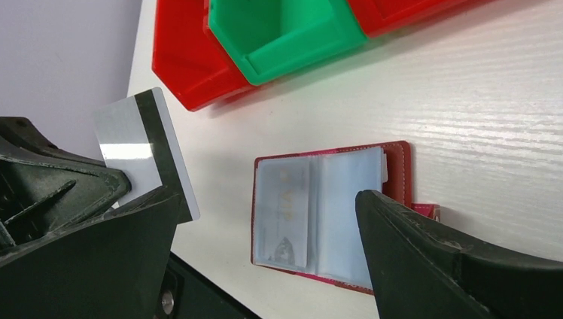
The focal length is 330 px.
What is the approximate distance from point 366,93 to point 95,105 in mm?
606

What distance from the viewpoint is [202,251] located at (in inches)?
15.22

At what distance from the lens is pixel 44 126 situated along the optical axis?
0.59 metres

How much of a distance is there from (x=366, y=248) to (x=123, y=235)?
94mm

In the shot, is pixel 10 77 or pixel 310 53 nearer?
pixel 310 53

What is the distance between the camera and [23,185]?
8.22 inches

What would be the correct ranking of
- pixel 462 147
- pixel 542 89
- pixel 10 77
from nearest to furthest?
pixel 542 89, pixel 462 147, pixel 10 77

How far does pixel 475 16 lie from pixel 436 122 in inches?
2.68

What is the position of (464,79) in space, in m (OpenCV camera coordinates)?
(0.112, -0.049, 0.201)

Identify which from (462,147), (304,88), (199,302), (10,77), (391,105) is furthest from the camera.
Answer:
(10,77)

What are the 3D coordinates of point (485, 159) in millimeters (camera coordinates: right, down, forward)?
(116, 0, 188)

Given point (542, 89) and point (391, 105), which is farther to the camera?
point (391, 105)

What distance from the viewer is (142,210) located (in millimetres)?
109

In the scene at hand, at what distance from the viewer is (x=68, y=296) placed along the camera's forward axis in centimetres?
6.8

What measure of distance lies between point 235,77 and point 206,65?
107 millimetres

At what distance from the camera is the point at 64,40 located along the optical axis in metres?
0.60

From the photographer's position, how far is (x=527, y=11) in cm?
18.2

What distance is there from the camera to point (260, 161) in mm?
320

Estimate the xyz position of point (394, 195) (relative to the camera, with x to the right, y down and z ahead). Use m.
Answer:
(0.076, 0.024, 0.219)

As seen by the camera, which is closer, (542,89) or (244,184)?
(542,89)

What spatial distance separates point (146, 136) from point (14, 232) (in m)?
0.11

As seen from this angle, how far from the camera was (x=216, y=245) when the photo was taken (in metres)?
0.37

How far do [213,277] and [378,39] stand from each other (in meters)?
0.30
